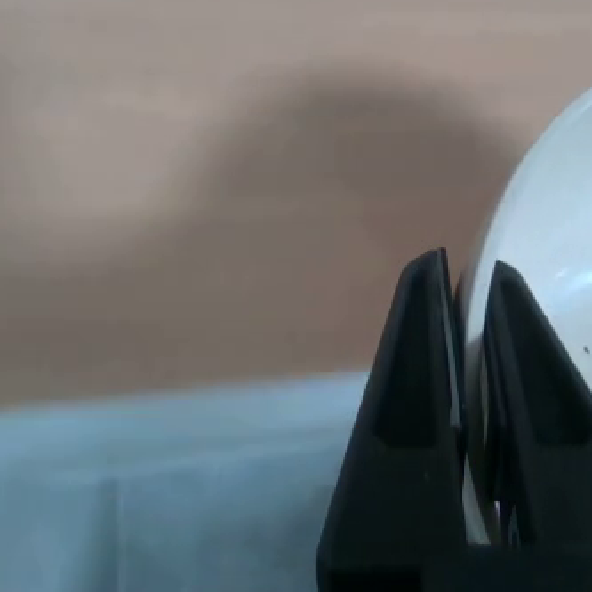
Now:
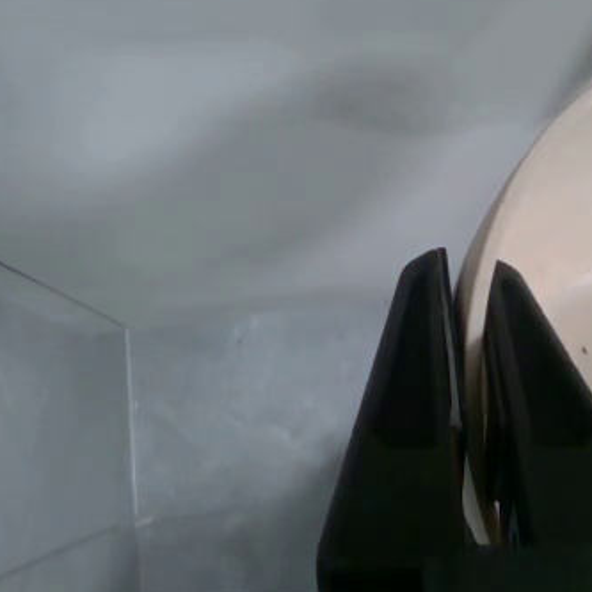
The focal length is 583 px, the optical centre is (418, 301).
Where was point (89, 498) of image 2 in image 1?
out of view
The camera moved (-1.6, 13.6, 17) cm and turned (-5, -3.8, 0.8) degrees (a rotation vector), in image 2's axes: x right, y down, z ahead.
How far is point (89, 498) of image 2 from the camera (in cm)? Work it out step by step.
Same point in image 1: out of view, so can't triangulate
Depth ≈ 59.2 cm
